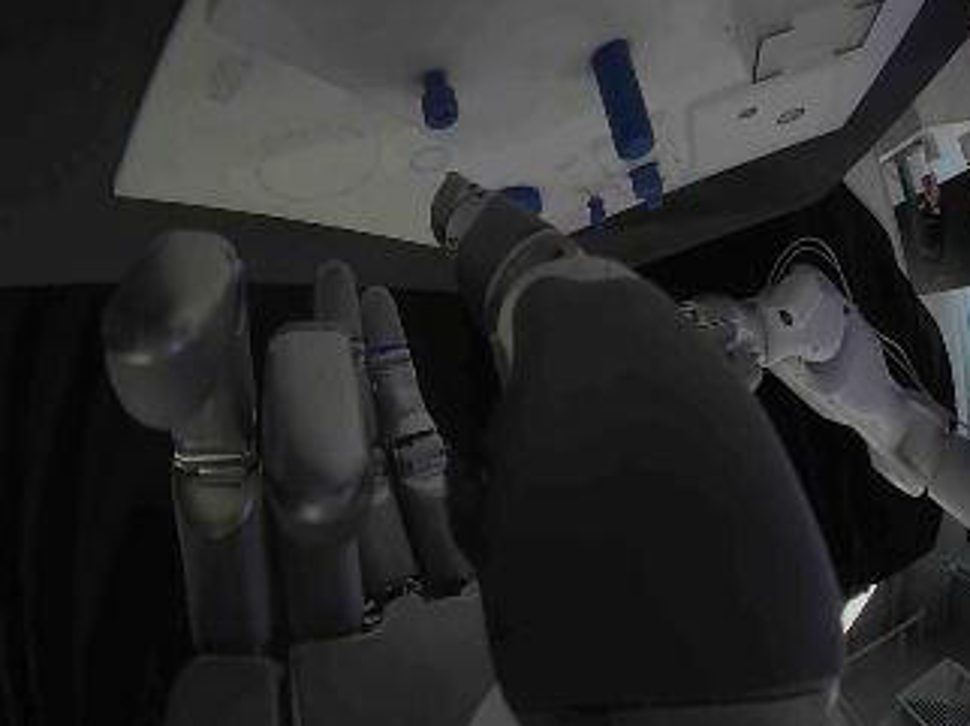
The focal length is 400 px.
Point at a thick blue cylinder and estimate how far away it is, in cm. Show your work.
Position in the image: (613, 70)
Opposite edges: (607, 46), (639, 159)
Span in the image = sqrt((639 - 607)^2 + (159 - 46)^2) = 117 px
Real span ≈ 3.9 cm
Distance = focal length * real span / span in the image = 400 * 3.9 / 117 = 13.3 cm
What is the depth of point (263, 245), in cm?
24.1
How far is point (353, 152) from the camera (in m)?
0.184
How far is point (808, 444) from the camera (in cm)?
114.1
